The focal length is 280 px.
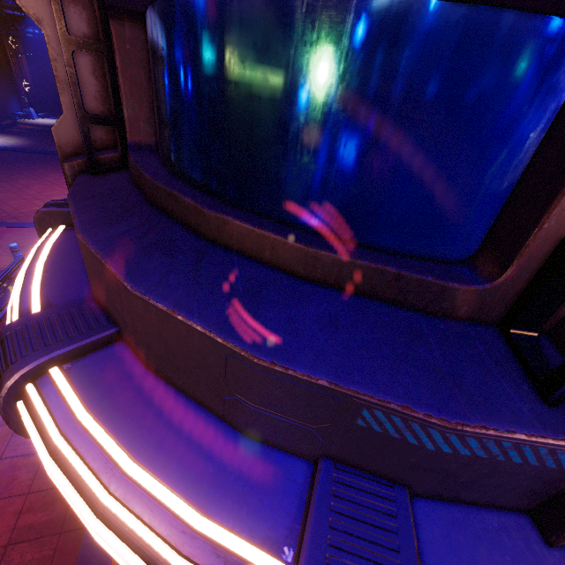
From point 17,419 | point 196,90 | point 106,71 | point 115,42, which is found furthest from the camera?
point 106,71

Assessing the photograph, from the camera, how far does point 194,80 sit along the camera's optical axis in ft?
5.57

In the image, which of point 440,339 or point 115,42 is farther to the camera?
point 115,42

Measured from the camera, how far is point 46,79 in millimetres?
38312

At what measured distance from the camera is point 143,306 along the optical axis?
157cm

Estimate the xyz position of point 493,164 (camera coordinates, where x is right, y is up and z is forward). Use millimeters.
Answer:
(971, 541, 1298)

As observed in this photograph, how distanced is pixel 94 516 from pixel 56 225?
3209mm

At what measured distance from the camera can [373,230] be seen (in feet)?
5.10

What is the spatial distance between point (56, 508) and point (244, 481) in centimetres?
573

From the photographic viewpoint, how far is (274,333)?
1372 mm

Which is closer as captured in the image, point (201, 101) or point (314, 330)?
point (314, 330)

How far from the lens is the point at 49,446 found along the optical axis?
1.54 m

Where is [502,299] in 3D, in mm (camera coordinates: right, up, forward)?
(1102, -86, 1413)

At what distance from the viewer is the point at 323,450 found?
58.4 inches

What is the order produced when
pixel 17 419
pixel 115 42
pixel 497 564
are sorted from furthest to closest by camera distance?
pixel 115 42 > pixel 17 419 > pixel 497 564

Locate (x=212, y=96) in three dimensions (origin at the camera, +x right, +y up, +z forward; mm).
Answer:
(-410, 1086, 1651)

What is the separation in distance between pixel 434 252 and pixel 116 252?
191 cm

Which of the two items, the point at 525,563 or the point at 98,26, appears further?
the point at 98,26

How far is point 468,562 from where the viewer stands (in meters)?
1.31

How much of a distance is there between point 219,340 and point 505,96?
1613 millimetres

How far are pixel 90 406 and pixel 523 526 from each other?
2.44 meters

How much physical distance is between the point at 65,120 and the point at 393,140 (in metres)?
3.52

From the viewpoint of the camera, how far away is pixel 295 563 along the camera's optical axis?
1.22 meters
